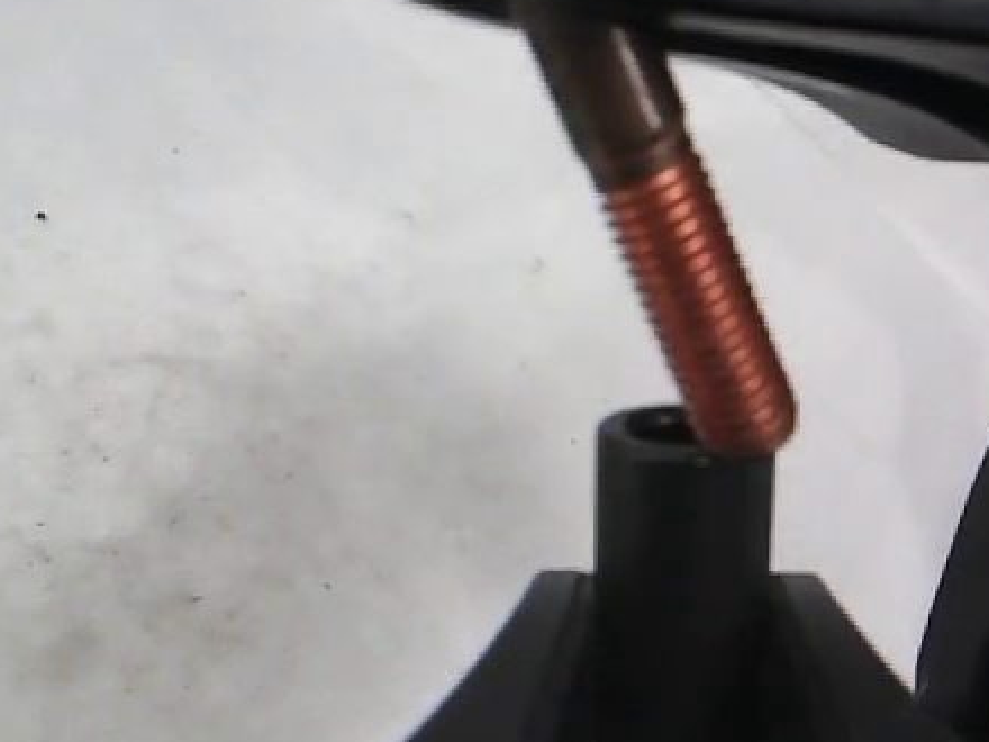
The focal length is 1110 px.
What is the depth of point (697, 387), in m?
0.094
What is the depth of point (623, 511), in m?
0.104
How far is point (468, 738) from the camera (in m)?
0.081
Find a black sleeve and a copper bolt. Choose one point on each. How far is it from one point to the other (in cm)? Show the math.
Black sleeve: pixel (682, 603), depth ≈ 10.3 cm
Copper bolt: pixel (684, 288), depth ≈ 8.9 cm
Gap in the image plane ≈ 2.9 cm
Depth gap = 10.3 - 8.9 = 1.4 cm
Straight-line distance = sqrt(gap in the image plane^2 + depth gap^2) = sqrt(2.9^2 + 1.4^2) = 3.2 cm
